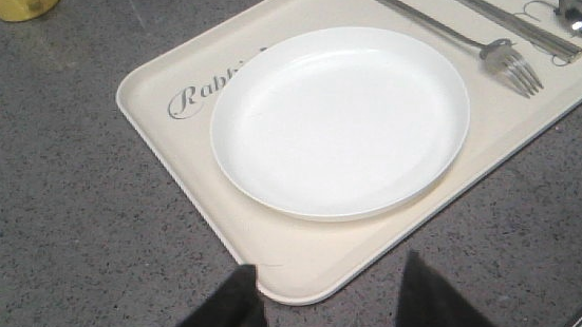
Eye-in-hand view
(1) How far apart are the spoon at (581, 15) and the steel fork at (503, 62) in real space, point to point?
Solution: 8.3 cm
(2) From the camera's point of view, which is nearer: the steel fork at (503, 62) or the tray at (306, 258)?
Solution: the tray
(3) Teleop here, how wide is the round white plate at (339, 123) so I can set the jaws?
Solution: 17.9 cm
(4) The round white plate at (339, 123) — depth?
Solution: 37.9 cm
